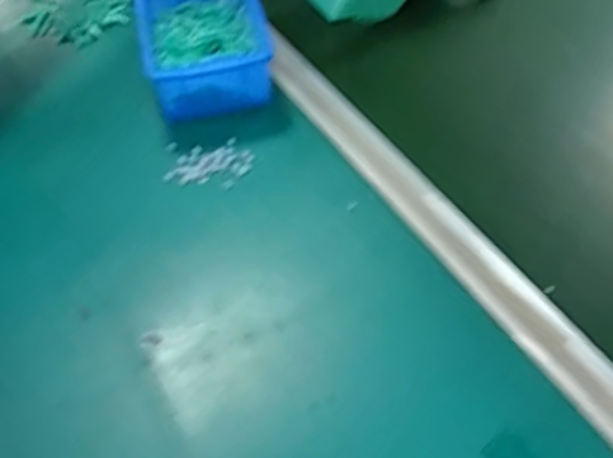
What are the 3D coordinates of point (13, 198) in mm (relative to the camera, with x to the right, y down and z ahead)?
(-217, -23, 519)

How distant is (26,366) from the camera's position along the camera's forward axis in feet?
1.37

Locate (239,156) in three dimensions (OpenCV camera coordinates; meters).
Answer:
(-0.050, -0.054, 0.529)

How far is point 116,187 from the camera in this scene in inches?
20.89

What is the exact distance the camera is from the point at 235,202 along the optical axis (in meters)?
0.50

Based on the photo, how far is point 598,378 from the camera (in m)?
0.41

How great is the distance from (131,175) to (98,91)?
0.405 feet

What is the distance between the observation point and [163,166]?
528 millimetres

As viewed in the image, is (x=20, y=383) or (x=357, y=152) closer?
(x=20, y=383)

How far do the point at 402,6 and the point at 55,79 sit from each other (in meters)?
0.32

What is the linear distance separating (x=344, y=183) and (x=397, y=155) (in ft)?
0.18

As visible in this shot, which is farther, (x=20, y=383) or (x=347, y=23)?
(x=347, y=23)

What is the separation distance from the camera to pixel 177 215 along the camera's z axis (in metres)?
0.49

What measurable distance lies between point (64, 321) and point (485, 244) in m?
0.27

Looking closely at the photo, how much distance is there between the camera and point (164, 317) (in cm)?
43.2

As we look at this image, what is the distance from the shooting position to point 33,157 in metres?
0.55

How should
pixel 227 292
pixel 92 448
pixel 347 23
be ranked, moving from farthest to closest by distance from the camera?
pixel 347 23 > pixel 227 292 > pixel 92 448

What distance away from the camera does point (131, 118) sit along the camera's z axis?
0.58m

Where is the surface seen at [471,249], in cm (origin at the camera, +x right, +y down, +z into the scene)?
(10.7, 1.3, 46.4)

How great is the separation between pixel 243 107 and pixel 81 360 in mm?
232

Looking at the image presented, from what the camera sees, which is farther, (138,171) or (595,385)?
(138,171)

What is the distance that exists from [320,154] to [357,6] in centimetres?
18.0

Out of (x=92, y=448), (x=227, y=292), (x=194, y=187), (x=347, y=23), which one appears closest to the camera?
(x=92, y=448)
